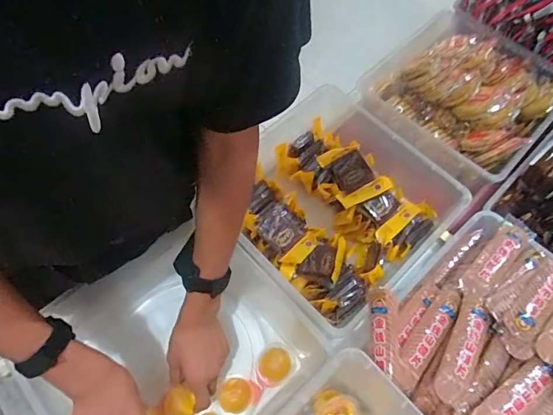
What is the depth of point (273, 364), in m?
0.58
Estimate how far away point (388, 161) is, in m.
0.58
